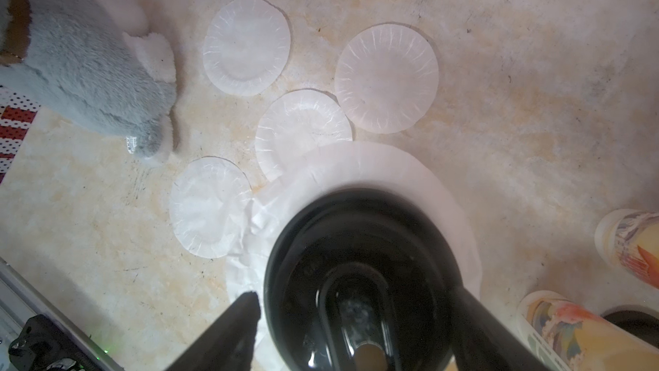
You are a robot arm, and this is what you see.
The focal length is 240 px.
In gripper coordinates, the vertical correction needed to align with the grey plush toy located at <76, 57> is 7.6 centimetres up.
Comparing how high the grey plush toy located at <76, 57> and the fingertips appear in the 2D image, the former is higher.
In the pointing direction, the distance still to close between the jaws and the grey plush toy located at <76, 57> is 18.4 centimetres.
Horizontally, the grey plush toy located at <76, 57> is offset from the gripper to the left.
